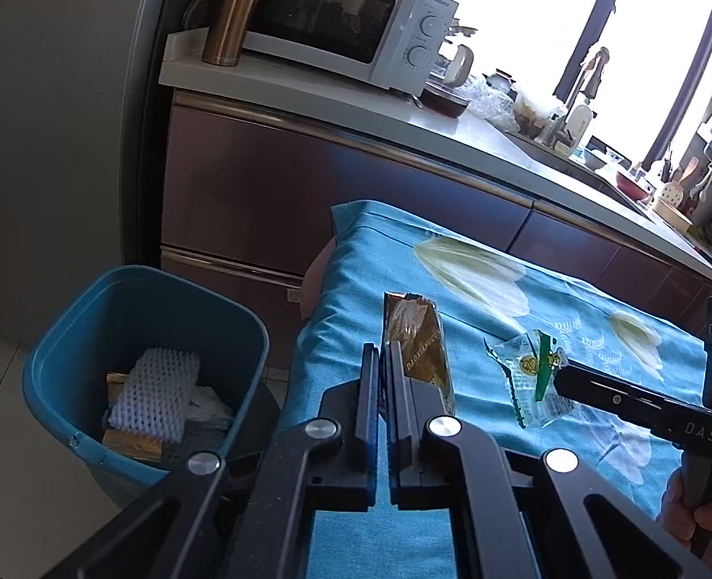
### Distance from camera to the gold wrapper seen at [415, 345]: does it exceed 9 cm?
Yes

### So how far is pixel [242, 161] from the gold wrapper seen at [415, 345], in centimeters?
About 56.6 cm

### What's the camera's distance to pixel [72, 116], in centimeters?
About 41.7 cm

